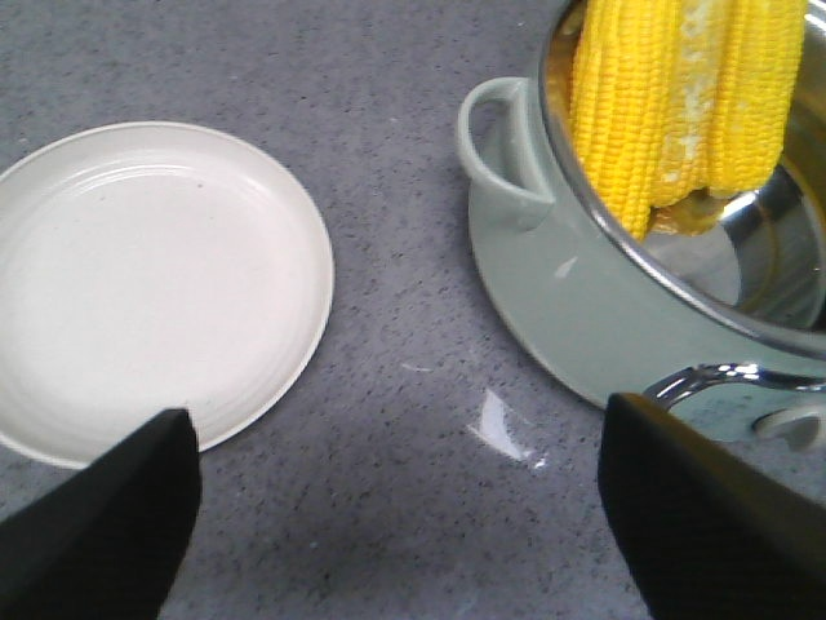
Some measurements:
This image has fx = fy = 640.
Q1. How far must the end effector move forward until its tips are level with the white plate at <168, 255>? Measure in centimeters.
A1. Looks like 24.9 centimeters.

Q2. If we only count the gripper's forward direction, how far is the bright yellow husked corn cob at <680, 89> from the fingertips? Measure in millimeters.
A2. Roughly 238 millimeters.

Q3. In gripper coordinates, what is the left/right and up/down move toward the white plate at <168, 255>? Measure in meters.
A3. To line the gripper up with the white plate at <168, 255> in its own frame, it should move 0.128 meters to the left and 0.048 meters down.

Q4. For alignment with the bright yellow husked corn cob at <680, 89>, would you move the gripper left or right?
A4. Confirmed: right.

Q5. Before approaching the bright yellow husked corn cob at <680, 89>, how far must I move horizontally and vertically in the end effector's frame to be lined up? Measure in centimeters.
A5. It's 14.6 centimeters to the right and 4.3 centimeters up.

